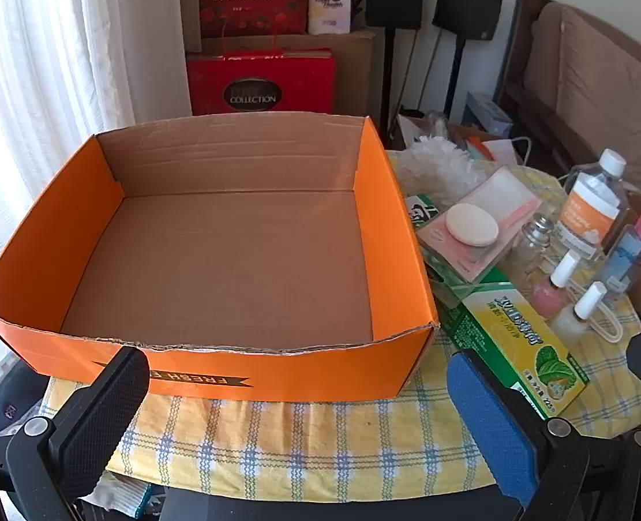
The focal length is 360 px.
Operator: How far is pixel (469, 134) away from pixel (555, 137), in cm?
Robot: 23.6
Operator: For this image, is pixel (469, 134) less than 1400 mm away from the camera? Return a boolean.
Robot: True
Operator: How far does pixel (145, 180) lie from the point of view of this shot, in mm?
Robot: 363
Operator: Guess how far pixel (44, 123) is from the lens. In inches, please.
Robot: 12.0
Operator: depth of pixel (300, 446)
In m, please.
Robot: 0.206
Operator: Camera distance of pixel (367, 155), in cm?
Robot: 31.6
